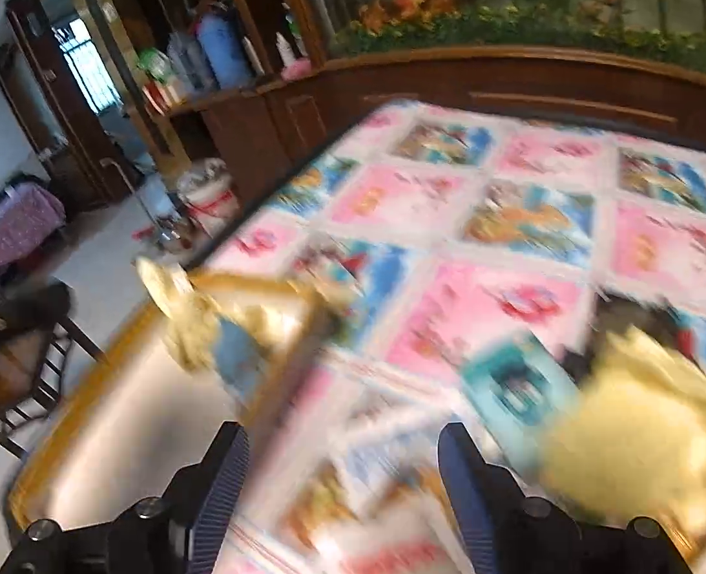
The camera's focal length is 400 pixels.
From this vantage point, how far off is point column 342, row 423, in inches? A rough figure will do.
about 10 in
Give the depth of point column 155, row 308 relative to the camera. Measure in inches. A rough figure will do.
about 14 in
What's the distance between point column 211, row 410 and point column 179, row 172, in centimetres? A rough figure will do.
about 218 cm
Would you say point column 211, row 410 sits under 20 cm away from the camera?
no
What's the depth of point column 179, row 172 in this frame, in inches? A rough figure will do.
about 83 in
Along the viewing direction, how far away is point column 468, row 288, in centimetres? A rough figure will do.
about 31 cm
